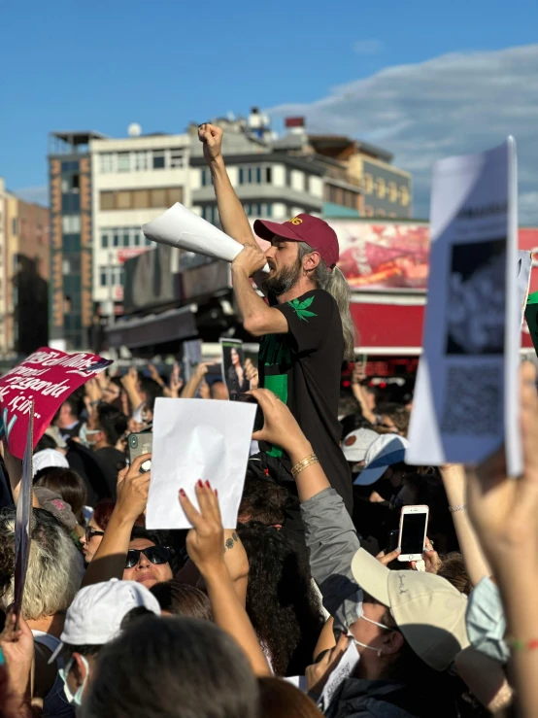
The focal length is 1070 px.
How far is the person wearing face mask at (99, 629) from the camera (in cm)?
239.6
